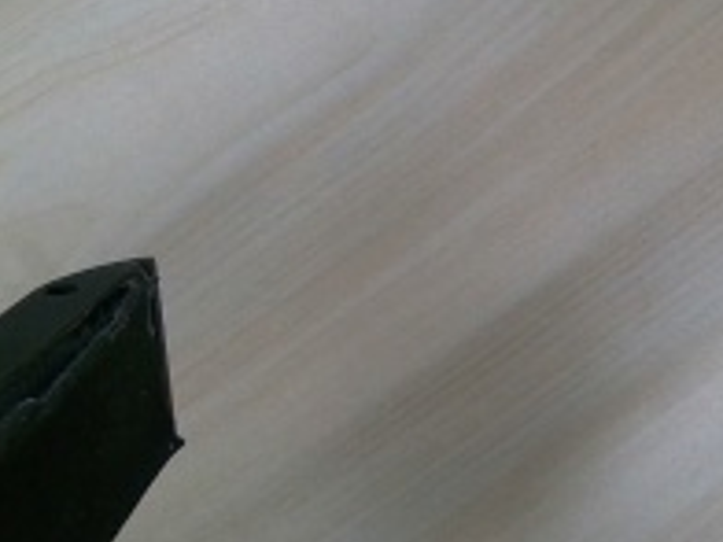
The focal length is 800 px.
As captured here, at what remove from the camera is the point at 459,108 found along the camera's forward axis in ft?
0.59

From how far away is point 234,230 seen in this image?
0.18 meters

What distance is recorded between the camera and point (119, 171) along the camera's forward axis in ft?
0.62

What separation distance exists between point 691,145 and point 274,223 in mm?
95

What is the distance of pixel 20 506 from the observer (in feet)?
0.24

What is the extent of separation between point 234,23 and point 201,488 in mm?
104

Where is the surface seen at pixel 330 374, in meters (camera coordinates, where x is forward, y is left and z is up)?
(0.180, 0.006, -0.023)

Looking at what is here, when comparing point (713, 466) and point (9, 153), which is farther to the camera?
point (9, 153)

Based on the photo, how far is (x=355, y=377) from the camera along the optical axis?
179mm

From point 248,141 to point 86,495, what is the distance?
11.5 cm

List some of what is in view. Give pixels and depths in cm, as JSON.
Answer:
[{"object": "table", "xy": [252, 82], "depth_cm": 18.6}]

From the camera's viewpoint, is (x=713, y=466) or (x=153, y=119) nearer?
(x=713, y=466)

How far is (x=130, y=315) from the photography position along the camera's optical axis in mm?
89

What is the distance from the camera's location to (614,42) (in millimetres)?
175

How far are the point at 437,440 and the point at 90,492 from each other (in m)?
0.10

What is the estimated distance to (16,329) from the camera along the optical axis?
8.1 centimetres

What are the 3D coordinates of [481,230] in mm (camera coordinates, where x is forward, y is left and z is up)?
(177, -27, 9)

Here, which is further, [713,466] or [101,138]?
[101,138]
